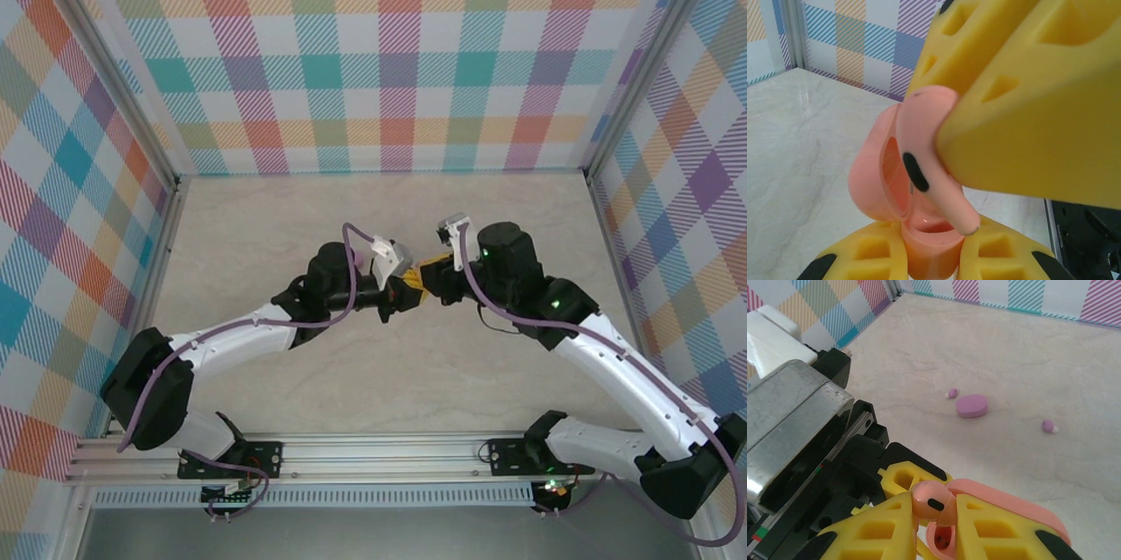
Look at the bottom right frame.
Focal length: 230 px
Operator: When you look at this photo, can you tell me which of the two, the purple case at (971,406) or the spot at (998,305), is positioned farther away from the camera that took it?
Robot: spot at (998,305)
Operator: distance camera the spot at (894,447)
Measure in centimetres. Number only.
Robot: 13.1
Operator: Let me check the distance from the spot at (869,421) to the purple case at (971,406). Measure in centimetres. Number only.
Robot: 30.1
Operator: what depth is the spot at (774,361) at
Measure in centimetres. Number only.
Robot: 7.9
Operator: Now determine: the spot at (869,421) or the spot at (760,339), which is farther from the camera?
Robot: spot at (869,421)
